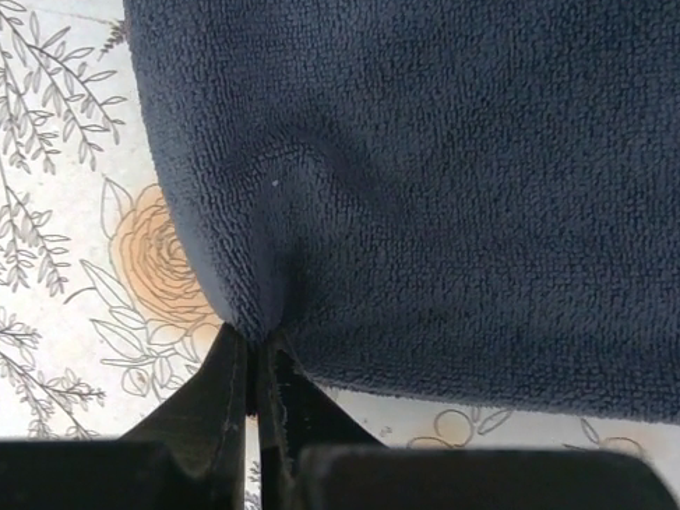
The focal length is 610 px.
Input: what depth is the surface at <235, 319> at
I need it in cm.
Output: approximately 13.1 centimeters
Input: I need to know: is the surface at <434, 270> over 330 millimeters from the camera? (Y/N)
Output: N
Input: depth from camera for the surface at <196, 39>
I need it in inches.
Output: approximately 5.0 inches
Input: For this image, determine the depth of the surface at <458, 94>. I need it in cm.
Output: approximately 12.8 centimeters
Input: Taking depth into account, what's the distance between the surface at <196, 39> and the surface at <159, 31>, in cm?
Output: approximately 0.8 centimeters
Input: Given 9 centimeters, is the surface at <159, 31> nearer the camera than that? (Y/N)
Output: N
